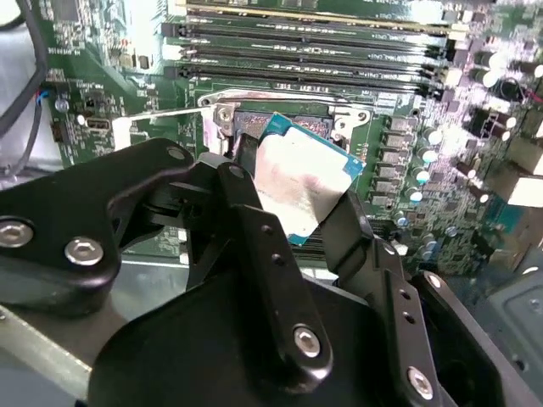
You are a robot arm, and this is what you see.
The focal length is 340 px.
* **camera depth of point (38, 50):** 0.18 m
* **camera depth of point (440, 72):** 0.18 m
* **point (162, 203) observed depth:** 0.11 m
